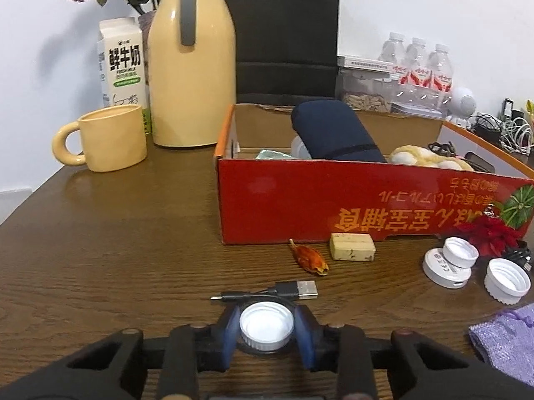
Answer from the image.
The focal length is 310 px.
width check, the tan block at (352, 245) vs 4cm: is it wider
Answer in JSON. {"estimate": false}
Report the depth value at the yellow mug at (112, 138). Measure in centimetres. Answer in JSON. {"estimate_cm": 35.4}
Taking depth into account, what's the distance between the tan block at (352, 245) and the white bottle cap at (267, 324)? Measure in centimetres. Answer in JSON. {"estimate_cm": 9.7}
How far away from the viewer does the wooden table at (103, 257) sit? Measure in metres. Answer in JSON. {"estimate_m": 0.223}
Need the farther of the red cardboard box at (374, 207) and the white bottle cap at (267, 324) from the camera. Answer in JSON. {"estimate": "red cardboard box"}
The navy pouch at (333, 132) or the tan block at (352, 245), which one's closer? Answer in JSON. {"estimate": "tan block"}
